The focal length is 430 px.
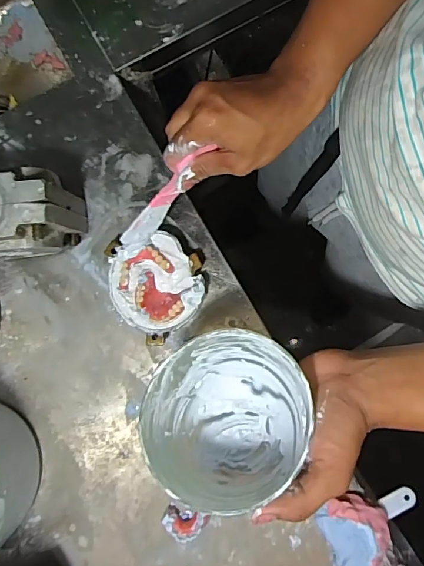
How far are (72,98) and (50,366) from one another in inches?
12.20

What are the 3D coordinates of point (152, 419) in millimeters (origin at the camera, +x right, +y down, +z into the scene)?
(-46, 104, 367)

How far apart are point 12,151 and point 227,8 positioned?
316 mm

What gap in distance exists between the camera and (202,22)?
0.498 meters

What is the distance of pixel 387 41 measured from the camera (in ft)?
1.047

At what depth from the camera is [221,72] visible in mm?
992

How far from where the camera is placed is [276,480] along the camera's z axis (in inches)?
13.33

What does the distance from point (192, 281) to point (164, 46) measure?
29.6cm

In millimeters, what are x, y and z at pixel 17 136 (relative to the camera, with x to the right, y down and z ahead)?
(-228, -175, 503)

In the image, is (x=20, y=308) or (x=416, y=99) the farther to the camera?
(x=20, y=308)

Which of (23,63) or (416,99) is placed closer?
(416,99)

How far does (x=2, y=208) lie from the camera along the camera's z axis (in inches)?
15.42

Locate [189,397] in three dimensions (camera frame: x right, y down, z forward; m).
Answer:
(-0.019, 0.100, 0.411)

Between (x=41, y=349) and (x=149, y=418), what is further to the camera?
(x=41, y=349)

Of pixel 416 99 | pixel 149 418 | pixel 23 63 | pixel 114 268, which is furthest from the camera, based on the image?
pixel 23 63

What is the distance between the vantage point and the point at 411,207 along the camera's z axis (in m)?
0.308

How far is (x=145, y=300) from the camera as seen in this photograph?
0.463 m

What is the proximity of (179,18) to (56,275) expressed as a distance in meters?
0.345

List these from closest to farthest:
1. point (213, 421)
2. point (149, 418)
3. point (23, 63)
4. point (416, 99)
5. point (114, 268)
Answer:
1. point (416, 99)
2. point (149, 418)
3. point (213, 421)
4. point (114, 268)
5. point (23, 63)

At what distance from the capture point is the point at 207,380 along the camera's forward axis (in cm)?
41.6

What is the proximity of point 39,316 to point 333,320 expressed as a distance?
0.984 metres

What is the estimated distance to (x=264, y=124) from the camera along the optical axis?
1.089 ft

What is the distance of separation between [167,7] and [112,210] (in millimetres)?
265
